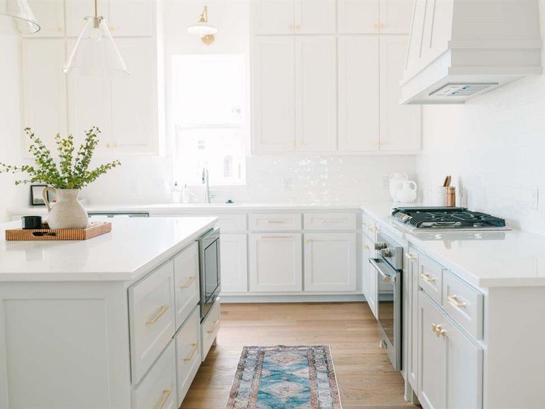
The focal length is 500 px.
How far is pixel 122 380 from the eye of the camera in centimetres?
169

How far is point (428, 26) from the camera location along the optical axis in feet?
9.34

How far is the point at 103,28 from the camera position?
251 cm

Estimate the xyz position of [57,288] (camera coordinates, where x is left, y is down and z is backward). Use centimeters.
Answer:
(72, 28, -169)

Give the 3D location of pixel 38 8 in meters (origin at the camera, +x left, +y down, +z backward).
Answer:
(2.19, -1.83, -4.72)

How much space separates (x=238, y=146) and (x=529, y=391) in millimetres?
3996

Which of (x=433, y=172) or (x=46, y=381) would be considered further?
(x=433, y=172)

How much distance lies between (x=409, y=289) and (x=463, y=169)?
137 cm

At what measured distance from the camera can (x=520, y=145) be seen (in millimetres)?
2669

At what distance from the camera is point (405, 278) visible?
2.65 metres

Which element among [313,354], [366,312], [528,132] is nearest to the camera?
[528,132]

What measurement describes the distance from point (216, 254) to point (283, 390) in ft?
3.31

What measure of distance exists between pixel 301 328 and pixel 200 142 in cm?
230

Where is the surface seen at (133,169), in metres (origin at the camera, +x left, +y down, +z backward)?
(1.42, -0.36, -5.16)

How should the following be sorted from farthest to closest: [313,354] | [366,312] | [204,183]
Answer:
[204,183] > [366,312] > [313,354]

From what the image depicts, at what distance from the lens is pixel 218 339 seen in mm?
3676

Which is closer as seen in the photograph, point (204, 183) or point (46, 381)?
point (46, 381)

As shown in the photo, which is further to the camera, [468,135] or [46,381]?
[468,135]

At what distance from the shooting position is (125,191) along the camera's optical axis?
5.18 metres

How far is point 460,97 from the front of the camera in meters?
3.28

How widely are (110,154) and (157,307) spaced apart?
3.07 m

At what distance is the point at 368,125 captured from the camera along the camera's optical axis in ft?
15.3

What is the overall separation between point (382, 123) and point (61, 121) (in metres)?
3.01
